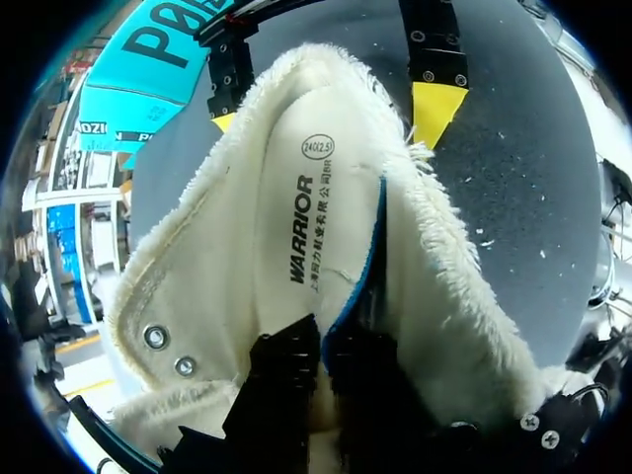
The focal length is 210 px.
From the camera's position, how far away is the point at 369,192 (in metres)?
0.09

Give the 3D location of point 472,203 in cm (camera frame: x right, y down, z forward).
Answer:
(6.9, -1.9, 7.9)

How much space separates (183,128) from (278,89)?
0.626ft

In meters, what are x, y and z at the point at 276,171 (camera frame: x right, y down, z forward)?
(-0.025, -0.037, 0.099)

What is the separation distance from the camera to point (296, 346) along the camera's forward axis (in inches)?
3.10

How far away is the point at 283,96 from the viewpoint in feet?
0.28

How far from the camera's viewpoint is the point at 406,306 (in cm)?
6.7

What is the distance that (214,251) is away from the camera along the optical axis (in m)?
0.08

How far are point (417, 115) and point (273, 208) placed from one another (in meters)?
0.08

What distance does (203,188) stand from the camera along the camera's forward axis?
0.07 metres

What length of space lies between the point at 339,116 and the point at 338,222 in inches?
2.03

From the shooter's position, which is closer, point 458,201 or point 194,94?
point 458,201

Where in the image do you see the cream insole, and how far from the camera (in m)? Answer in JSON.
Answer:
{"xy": [296, 197], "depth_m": 0.099}

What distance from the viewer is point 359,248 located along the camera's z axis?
3.55 inches

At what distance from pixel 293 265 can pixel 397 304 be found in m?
0.06

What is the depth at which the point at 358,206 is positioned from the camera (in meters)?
0.09

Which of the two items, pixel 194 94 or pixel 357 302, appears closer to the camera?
pixel 357 302

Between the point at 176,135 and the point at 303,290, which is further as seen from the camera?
the point at 176,135
